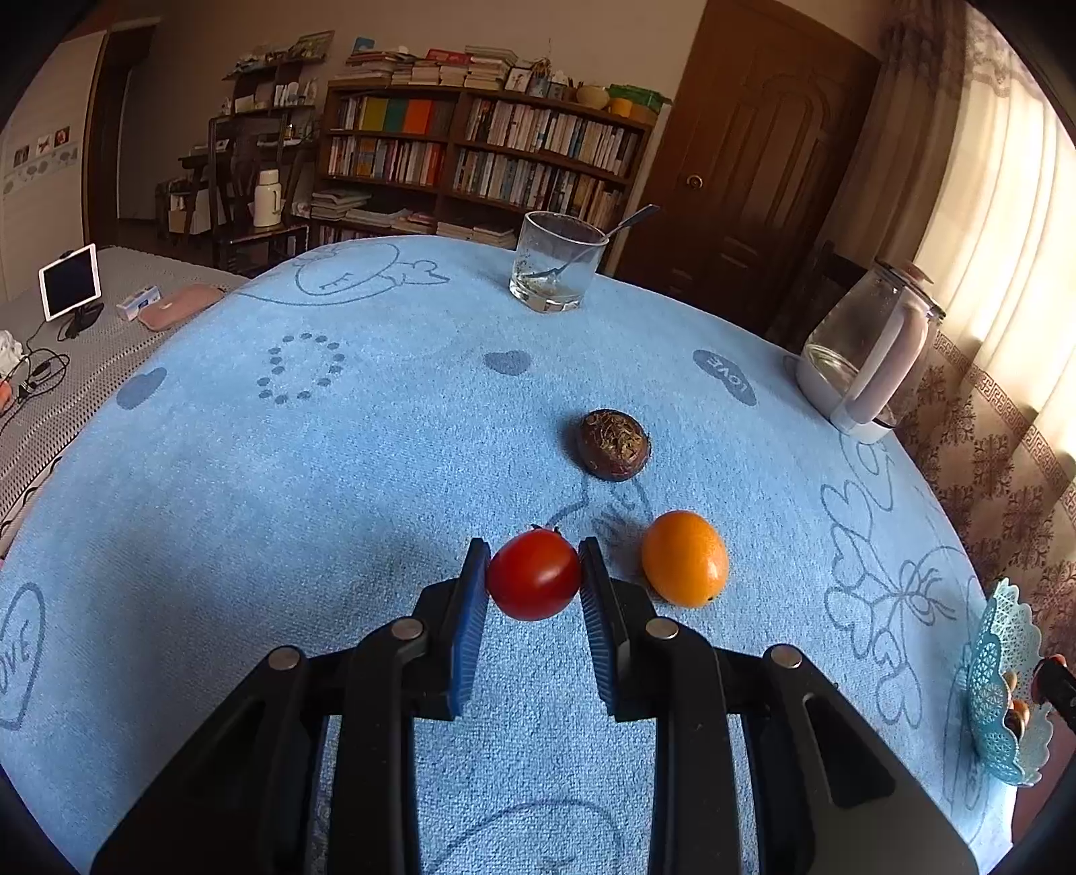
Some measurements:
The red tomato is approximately 1 inch in width.
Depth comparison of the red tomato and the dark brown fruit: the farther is the dark brown fruit.
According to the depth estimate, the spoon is 11 inches from the camera.
